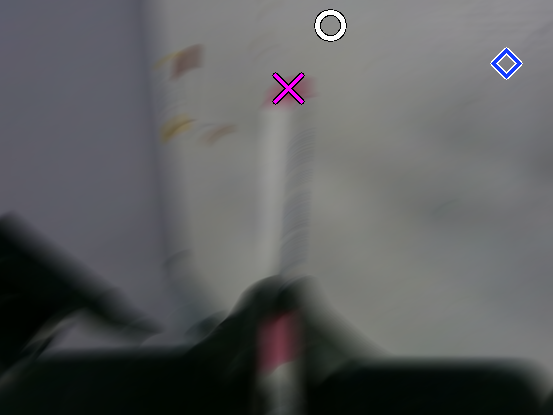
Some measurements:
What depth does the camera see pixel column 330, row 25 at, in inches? Roughly 10.3 in
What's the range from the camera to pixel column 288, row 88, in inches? Roughly 3.9 in
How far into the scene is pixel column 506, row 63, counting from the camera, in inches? Roughly 7.0 in
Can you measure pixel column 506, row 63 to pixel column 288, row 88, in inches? Roughly 5.8 in
